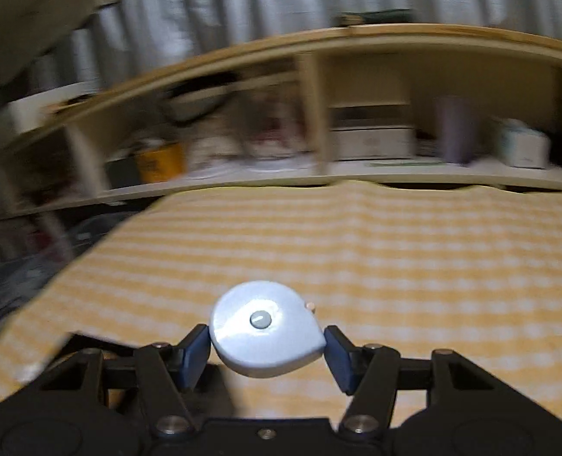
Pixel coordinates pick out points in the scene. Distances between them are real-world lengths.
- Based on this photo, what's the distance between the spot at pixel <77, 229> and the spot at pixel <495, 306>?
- 100.5 cm.
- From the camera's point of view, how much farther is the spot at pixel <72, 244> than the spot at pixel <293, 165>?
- 10.8 cm.
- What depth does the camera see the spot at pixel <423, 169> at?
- 58.4 cm.
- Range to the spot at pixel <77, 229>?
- 82.4 cm.
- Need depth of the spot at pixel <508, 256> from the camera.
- 36.2 cm.
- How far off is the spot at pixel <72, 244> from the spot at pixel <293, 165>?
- 67.7 cm.
